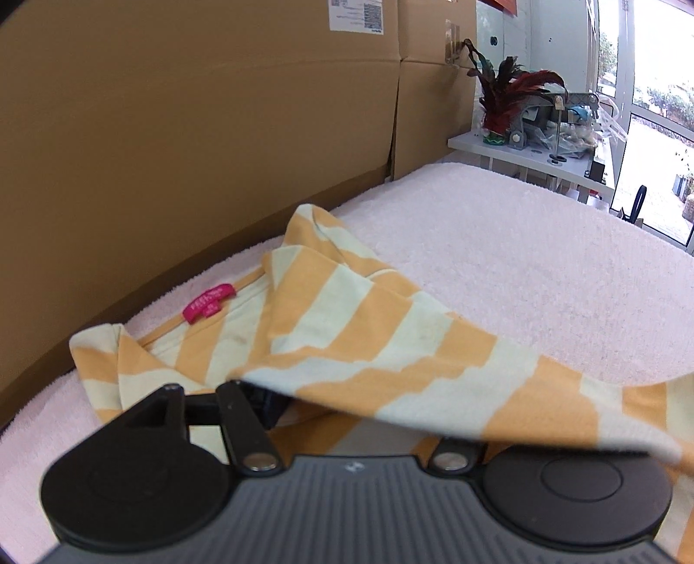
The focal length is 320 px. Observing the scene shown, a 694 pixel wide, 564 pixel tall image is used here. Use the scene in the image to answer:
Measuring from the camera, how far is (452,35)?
376mm

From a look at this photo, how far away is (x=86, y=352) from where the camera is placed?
15.6cm

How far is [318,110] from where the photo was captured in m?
0.27

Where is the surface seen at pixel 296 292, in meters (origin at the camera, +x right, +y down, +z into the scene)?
(-0.033, 0.002, 0.176)

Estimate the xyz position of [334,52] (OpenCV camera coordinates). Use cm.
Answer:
(-2.0, -22.0, 24.3)

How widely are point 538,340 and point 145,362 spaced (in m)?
0.24

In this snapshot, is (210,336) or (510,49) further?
(510,49)

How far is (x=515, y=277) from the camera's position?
0.736 ft

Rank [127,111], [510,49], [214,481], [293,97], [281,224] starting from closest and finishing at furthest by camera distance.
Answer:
[214,481] → [127,111] → [293,97] → [281,224] → [510,49]

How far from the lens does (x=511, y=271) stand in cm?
23.1

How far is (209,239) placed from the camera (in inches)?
10.04

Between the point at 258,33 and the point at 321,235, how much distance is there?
0.572 ft

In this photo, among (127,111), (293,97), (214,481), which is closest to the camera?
(214,481)

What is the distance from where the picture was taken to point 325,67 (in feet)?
0.81

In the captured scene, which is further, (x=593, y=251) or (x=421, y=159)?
(x=421, y=159)

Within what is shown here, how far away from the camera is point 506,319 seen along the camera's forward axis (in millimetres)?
192

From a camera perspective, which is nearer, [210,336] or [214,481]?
[214,481]

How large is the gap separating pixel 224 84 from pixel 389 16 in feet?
0.70

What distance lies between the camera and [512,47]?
0.63 meters

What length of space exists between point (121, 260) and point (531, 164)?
1.778ft

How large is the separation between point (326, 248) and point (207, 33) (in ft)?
0.62

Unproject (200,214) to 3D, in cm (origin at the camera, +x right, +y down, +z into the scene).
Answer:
(-12.6, -6.0, 23.7)

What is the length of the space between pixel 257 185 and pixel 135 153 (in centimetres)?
11.6
